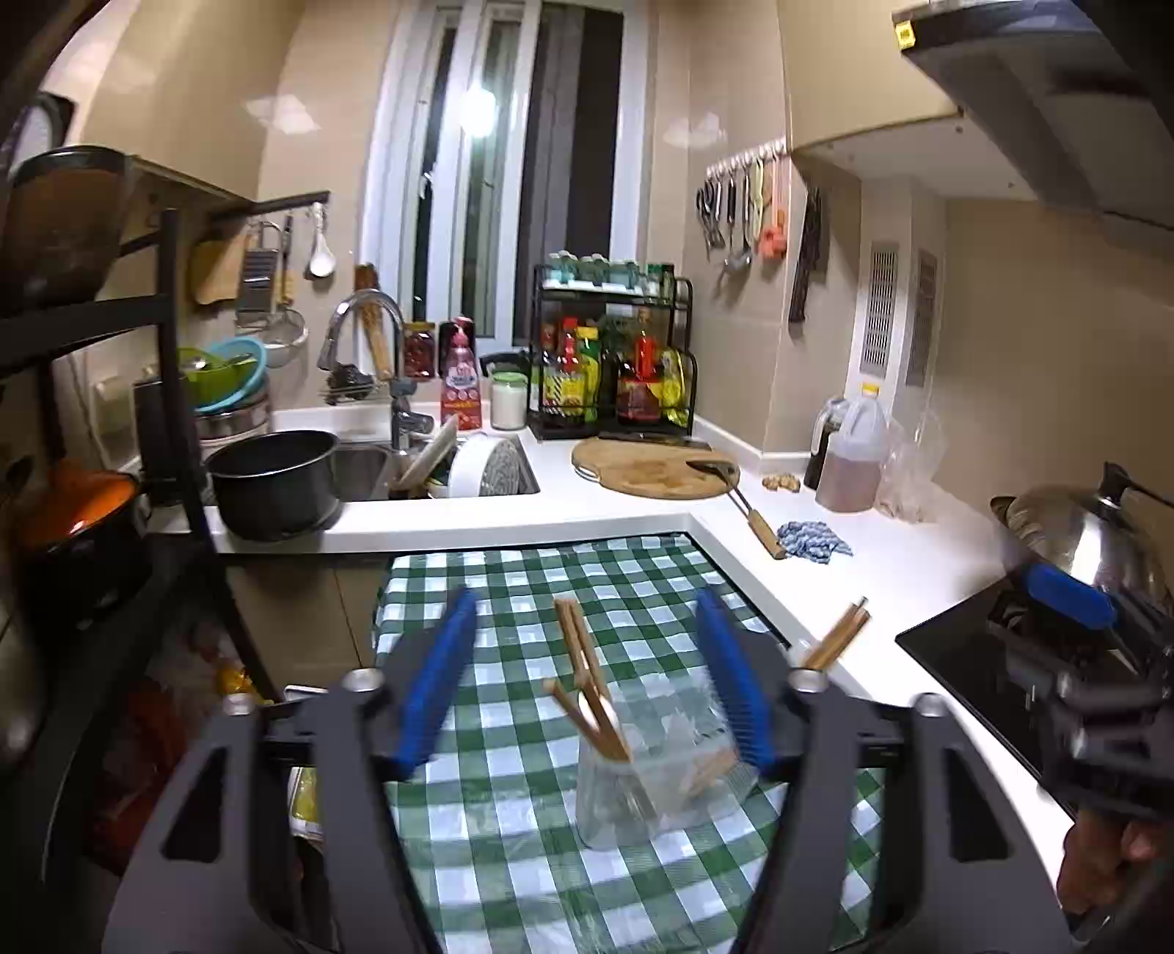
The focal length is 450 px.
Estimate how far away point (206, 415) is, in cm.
75.1
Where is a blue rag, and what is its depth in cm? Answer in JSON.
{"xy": [805, 538], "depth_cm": 61.3}
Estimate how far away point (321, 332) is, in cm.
97.6
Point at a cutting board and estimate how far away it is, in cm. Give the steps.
Pixel: (654, 472)
Edges: (573, 462), (719, 478)
Size in pixels = √((719 − 573)² + (478 − 462)²) = 147 px
Physical size ≈ 29.0 cm
Distance from the camera = focal length × physical size ÷ size in pixels = 450 × 29.0 ÷ 147 = 88.8 cm
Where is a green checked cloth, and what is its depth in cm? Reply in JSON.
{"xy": [478, 856], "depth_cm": 25.0}
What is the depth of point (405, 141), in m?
0.94
